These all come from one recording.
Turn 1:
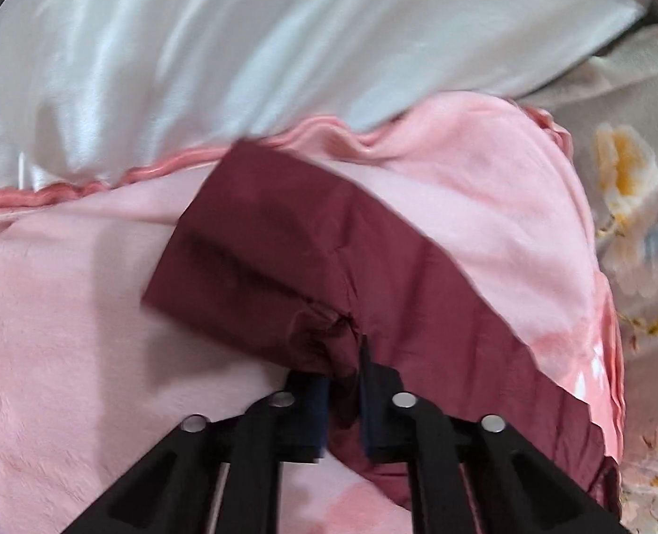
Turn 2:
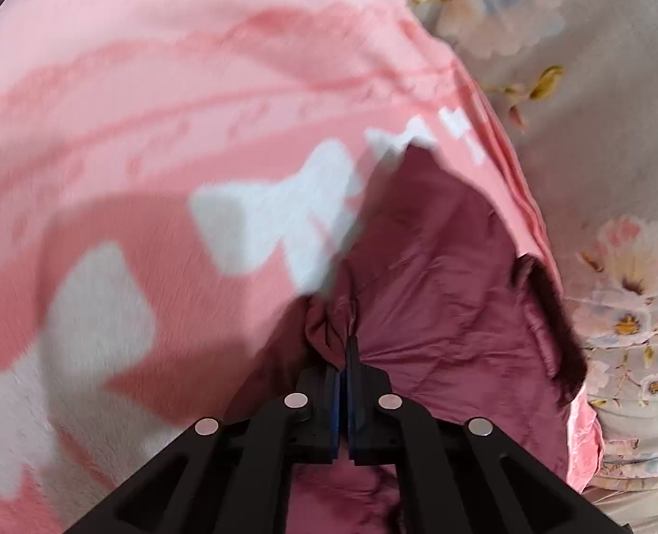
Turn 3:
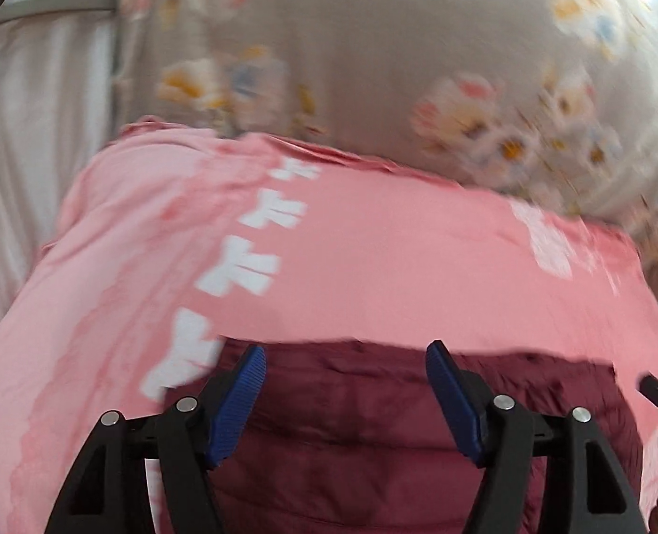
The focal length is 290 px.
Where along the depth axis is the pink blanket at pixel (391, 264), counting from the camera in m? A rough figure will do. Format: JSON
{"answer_m": 0.42}
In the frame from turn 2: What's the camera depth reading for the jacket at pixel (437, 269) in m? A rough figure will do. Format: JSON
{"answer_m": 0.17}
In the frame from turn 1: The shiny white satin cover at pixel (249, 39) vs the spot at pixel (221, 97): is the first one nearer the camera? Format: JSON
{"answer": true}
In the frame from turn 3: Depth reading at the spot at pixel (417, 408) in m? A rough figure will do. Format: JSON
{"answer_m": 0.23}
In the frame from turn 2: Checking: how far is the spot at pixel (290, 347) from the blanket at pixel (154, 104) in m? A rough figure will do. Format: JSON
{"answer_m": 0.14}
